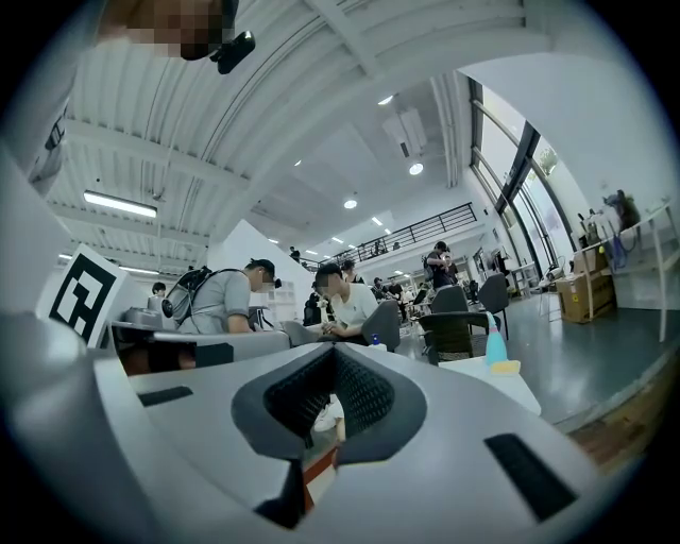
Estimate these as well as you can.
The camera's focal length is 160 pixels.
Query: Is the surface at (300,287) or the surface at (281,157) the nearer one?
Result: Should be the surface at (281,157).
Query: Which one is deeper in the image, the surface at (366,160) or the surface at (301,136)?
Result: It's the surface at (366,160).
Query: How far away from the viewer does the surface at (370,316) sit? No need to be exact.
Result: The depth is 1.1 meters.
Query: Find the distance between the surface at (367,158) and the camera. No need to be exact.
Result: About 4.6 meters from the camera.
